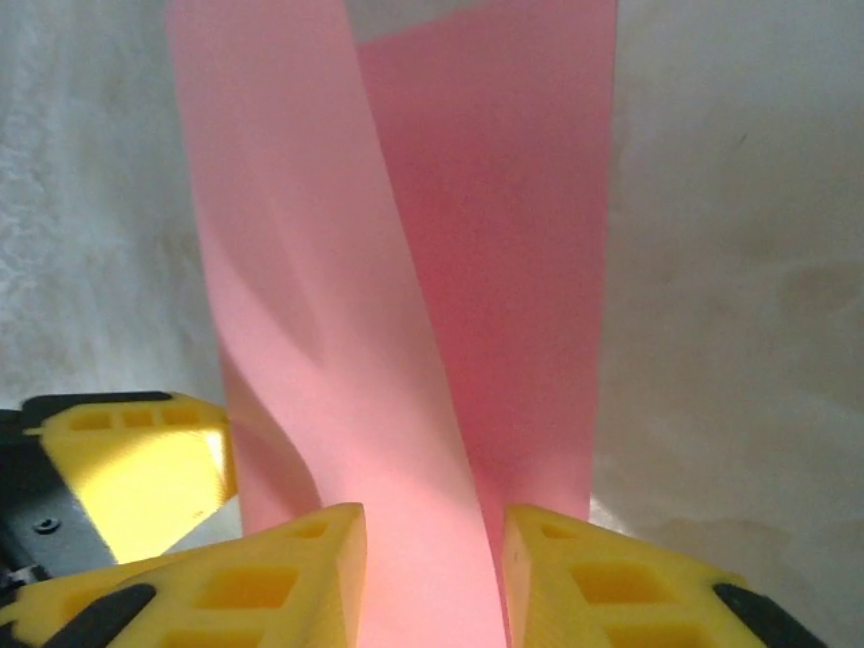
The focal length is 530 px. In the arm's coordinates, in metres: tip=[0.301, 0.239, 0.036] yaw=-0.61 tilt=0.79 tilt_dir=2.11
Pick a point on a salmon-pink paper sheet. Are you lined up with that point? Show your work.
Salmon-pink paper sheet: pixel (400, 189)
Where the gripper would land if lowered straight down: (514, 484)
Error right in the image ≈ -0.032 m
Error up in the image ≈ 0.062 m
Image right, in the arm's axes = (cos(yaw), sin(yaw)) = (cos(-0.61), sin(-0.61)) = (0.820, -0.573)
Image up, in the arm's axes = (-sin(yaw), cos(yaw)) = (0.573, 0.820)
Move = error right × image right + error up × image up = -0.032 × (0.820, -0.573) + 0.062 × (0.573, 0.820) = (0.009, 0.069) m
New position = tip + move = (0.301, 0.239) + (0.009, 0.069) = (0.310, 0.308) m
Distance to move = √(0.009² + 0.069²) = 0.070 m
Lined up (within 0.02 m)? 0.070 ≥ 0.02, so no
